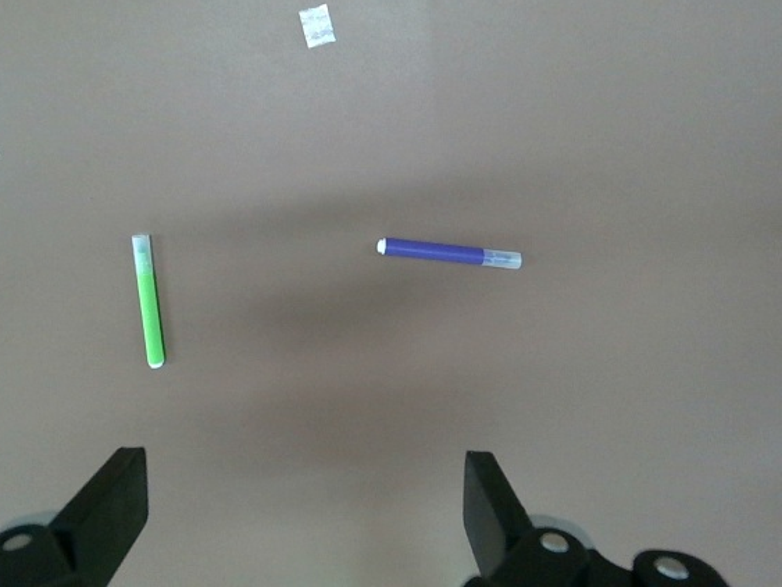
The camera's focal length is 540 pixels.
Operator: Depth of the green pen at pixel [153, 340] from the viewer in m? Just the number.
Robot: 0.517
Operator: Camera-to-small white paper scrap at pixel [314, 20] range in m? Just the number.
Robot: 0.444
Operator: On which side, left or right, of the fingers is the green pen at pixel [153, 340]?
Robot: left
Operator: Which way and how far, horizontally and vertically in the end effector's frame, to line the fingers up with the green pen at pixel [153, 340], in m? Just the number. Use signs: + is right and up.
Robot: [-0.172, -0.046]
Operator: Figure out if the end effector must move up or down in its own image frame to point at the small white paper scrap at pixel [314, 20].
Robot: up
